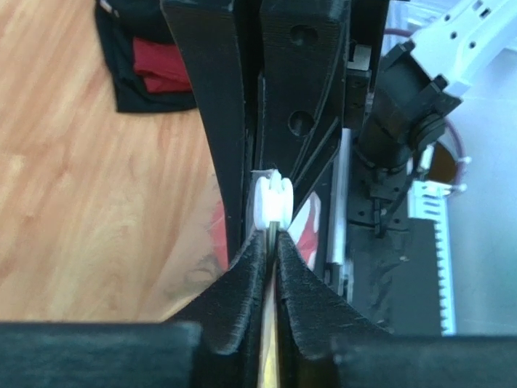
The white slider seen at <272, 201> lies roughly 13mm from the fingertips.
